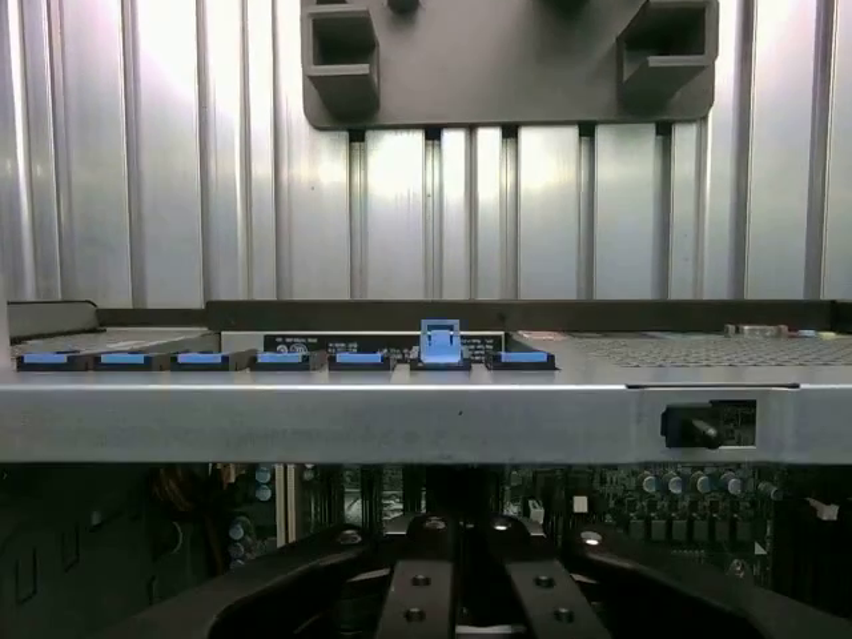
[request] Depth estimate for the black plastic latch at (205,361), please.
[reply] Maybe 13.1 cm.
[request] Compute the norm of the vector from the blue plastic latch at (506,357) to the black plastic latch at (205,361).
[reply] Somewhere around 7.5 cm.
